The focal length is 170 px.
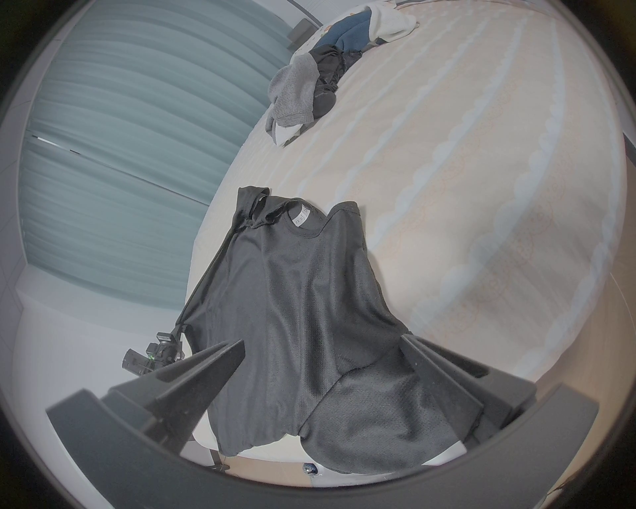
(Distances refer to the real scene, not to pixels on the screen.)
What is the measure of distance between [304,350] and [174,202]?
68.51 inches

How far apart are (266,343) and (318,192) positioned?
0.206 meters

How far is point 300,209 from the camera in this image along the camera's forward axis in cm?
23.5

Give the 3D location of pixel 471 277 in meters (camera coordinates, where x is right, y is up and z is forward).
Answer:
(0.099, -0.015, 0.087)

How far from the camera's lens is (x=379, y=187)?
6.13 inches

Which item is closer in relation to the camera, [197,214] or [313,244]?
[313,244]

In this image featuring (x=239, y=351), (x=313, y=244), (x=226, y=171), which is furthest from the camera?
(x=226, y=171)

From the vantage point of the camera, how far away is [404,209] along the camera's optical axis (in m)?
0.133

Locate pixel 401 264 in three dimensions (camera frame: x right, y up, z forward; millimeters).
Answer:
(65, -7, 124)

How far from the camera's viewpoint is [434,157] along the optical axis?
0.397 ft

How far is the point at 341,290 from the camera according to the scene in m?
0.129

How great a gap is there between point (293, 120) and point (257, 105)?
127.3 centimetres

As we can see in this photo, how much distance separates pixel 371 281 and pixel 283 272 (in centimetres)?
11.5

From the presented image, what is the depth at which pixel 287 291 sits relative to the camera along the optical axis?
0.640 feet

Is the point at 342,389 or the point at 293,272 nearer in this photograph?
the point at 342,389

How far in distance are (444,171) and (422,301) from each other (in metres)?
0.106

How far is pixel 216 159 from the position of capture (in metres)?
1.185

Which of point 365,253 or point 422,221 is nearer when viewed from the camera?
point 422,221

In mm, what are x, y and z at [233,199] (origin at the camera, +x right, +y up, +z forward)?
(-301, 198, 565)

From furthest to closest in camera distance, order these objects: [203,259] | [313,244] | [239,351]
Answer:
[203,259], [313,244], [239,351]

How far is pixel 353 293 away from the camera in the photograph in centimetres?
13.1

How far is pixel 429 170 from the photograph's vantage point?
0.401 ft

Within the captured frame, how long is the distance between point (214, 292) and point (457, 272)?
19.21 inches
